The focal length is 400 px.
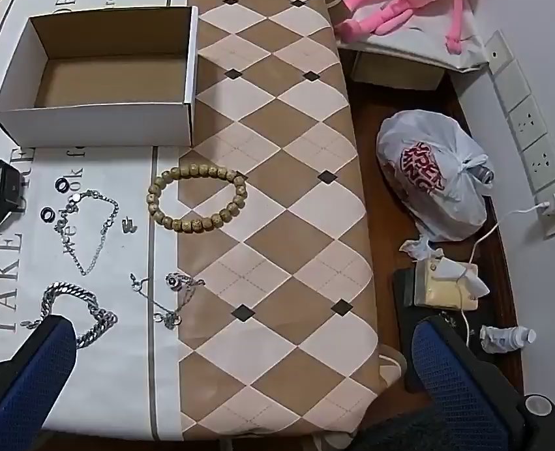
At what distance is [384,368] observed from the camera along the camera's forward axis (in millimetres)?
381

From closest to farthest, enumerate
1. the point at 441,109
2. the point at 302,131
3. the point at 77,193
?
the point at 77,193 < the point at 302,131 < the point at 441,109

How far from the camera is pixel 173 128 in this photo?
33.1cm

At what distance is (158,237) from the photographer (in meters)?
0.334

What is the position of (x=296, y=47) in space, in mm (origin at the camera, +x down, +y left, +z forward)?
(-200, -24, 423)

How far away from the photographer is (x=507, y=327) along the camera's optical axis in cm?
77.0

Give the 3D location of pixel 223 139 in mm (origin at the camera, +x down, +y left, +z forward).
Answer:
(-82, 51, 373)

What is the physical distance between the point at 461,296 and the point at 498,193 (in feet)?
0.824

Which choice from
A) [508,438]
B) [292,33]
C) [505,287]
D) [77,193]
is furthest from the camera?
[505,287]

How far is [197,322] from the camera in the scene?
318mm

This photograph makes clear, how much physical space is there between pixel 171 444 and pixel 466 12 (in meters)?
1.112

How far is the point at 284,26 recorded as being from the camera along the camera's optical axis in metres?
0.431

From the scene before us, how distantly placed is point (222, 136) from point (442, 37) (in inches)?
28.26

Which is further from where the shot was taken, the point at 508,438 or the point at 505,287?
the point at 505,287

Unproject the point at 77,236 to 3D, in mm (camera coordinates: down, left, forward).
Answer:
(11, 174, 322)

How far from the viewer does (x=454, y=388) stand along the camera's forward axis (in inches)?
3.45

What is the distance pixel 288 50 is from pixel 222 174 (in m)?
0.174

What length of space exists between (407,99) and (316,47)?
0.617 metres

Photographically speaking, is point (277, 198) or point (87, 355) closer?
point (87, 355)

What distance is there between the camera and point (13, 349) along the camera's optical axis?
28.1 centimetres

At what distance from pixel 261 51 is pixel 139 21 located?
0.453 feet

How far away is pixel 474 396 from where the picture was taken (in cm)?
7.8

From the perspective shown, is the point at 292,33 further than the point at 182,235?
Yes
